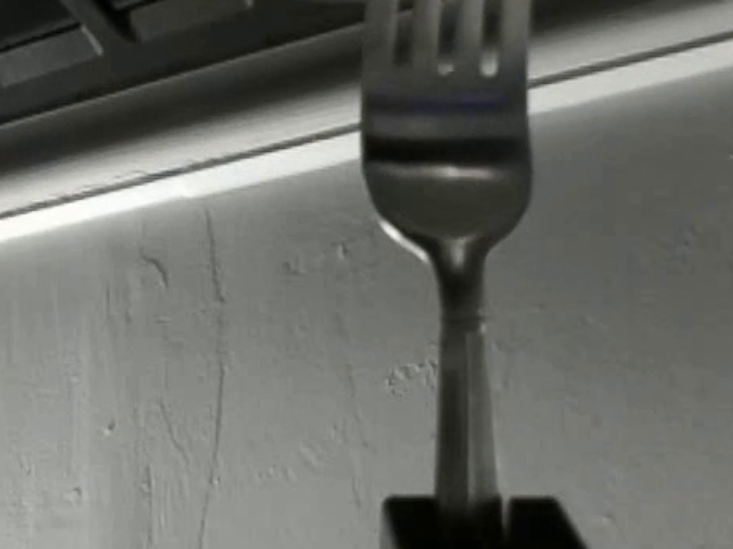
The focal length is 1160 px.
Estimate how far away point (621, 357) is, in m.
0.381
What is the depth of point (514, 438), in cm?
38.7
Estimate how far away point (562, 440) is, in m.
0.381
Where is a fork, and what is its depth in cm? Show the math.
Location: (440, 72)
Edge pixels: (369, 194), (528, 197)
Size in the image = √((528 − 369)² + (197 − 194)²) = 159 px
Actual size ≈ 2.4 cm
Distance = focal length × actual size / size in the image = 1160 × 2.4 / 159 = 17.5 cm
